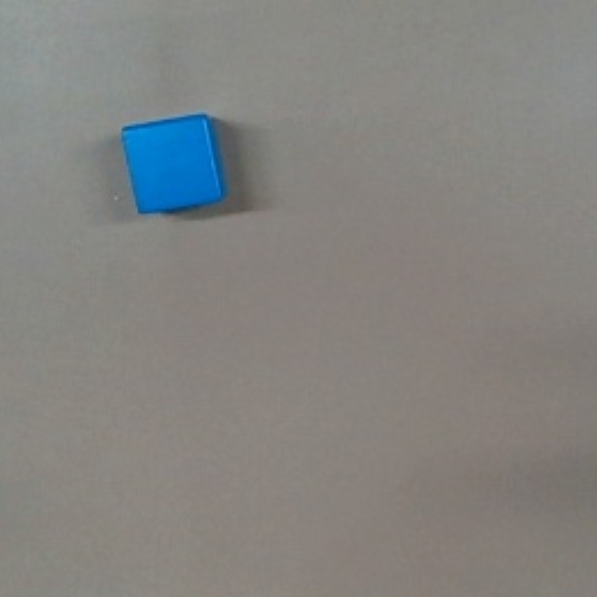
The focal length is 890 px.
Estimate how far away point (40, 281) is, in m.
0.573
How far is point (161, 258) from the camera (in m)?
0.569
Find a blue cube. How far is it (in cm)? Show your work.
Location: (175, 168)
Edges: (128, 173), (219, 156)
Apparent size = √((219 - 128)² + (173 - 156)²) = 93 px
Real size ≈ 5.3 cm
Distance = focal length × real size / apparent size = 890 × 5.3 / 93 = 50.7 cm
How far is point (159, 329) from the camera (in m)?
0.583
